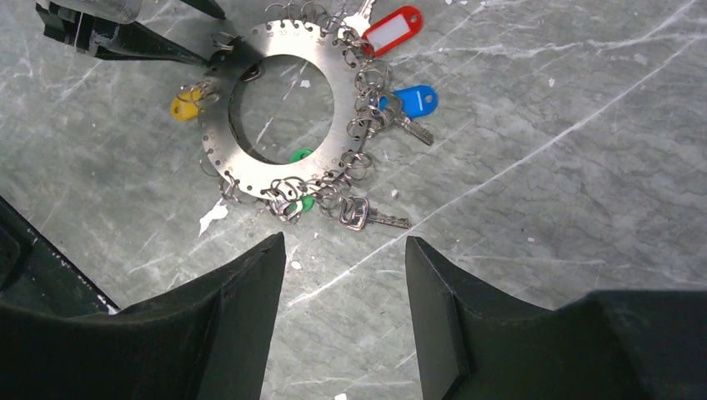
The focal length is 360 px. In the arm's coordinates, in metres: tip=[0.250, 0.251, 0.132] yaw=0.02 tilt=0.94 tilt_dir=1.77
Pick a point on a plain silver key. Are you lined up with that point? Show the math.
Plain silver key: pixel (393, 114)
Where the gripper would land if lowered straight down: (393, 232)
Gap right in the image ~ 0.001 m
Gap up in the image ~ 0.086 m
Image right, in the arm's axes = (cos(yaw), sin(yaw)) = (cos(0.02), sin(0.02)) = (1.000, 0.020)
Image up, in the arm's axes = (-sin(yaw), cos(yaw)) = (-0.020, 1.000)
Move = gap right * image right + gap up * image up = 0.001 * (1.000, 0.020) + 0.086 * (-0.020, 1.000) = (-0.001, 0.086) m
Target = tip + move = (0.250, 0.251) + (-0.001, 0.086) = (0.249, 0.337) m
Distance to move = sqrt((-0.001)**2 + 0.086**2) = 0.086 m
Lined up (within 0.02 m)? 0.086 >= 0.02, so no
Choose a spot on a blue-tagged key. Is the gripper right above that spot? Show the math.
Blue-tagged key: pixel (418, 96)
Where the gripper would land if lowered straight down: (393, 232)
Gap right in the image ~ 0.020 m
Gap up in the image ~ 0.098 m
Image right, in the arm's axes = (cos(yaw), sin(yaw)) = (cos(0.02), sin(0.02)) = (1.000, 0.020)
Image up, in the arm's axes = (-sin(yaw), cos(yaw)) = (-0.020, 1.000)
Move = gap right * image right + gap up * image up = 0.020 * (1.000, 0.020) + 0.098 * (-0.020, 1.000) = (0.018, 0.098) m
Target = tip + move = (0.250, 0.251) + (0.018, 0.098) = (0.268, 0.349) m
Distance to move = sqrt(0.018**2 + 0.098**2) = 0.100 m
Lined up (within 0.02 m)? 0.100 >= 0.02, so no
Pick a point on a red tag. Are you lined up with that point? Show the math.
Red tag: pixel (398, 27)
Where the gripper would land if lowered straight down: (393, 232)
Gap right in the image ~ 0.005 m
Gap up in the image ~ 0.151 m
Image right, in the arm's axes = (cos(yaw), sin(yaw)) = (cos(0.02), sin(0.02)) = (1.000, 0.020)
Image up, in the arm's axes = (-sin(yaw), cos(yaw)) = (-0.020, 1.000)
Move = gap right * image right + gap up * image up = 0.005 * (1.000, 0.020) + 0.151 * (-0.020, 1.000) = (0.002, 0.151) m
Target = tip + move = (0.250, 0.251) + (0.002, 0.151) = (0.252, 0.402) m
Distance to move = sqrt(0.002**2 + 0.151**2) = 0.151 m
Lined up (within 0.02 m)? 0.151 >= 0.02, so no
